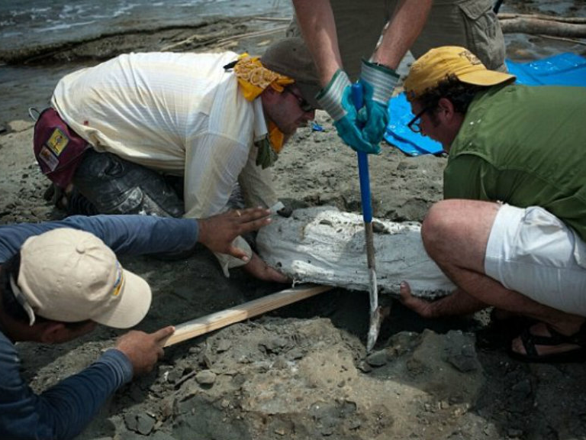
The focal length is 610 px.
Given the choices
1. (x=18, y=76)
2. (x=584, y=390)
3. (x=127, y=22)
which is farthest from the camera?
(x=127, y=22)

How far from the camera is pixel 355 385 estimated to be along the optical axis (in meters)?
2.38

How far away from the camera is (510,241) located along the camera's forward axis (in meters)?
2.15

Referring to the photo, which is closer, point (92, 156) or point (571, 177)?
point (571, 177)

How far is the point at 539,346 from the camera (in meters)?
2.33

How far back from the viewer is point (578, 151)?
2047mm

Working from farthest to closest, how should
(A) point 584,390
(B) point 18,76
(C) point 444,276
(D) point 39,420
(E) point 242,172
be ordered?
(B) point 18,76 → (E) point 242,172 → (C) point 444,276 → (A) point 584,390 → (D) point 39,420

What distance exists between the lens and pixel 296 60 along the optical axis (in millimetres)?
2707

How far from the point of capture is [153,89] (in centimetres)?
292

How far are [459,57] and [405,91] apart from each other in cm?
25

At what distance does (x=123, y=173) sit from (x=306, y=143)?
5.46 ft

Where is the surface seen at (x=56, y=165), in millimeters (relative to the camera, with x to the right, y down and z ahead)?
(-1163, -268, 2990)

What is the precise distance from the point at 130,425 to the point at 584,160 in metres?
1.90

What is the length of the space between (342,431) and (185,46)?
5981 mm

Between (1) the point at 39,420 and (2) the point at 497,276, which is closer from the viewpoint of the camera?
(1) the point at 39,420

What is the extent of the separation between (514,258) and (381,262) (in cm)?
78

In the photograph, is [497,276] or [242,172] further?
[242,172]

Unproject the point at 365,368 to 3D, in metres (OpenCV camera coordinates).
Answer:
(0.29, 0.60, 2.46)

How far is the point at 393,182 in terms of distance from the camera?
3721 millimetres

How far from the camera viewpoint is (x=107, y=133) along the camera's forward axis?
299cm

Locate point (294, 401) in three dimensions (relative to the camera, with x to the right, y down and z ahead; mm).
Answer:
(4, 689, 2314)

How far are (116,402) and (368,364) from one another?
103cm

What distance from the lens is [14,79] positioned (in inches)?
271
